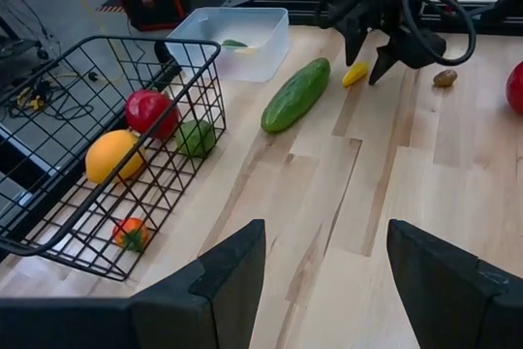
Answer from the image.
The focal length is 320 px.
Is the strip of image to the left of the yellow fruit at (357, 72) narrower than the strip to its right?
(A) no (B) yes
(A) no
If an object sitting exactly at the photo's centre swapped places with the black basket at (58, 213), which way would that object move, left or right?
(A) left (B) right
(A) left
Turned upside down by a half turn, would the image show the yellow fruit at (357, 72) in its right half?
(A) yes (B) no
(B) no
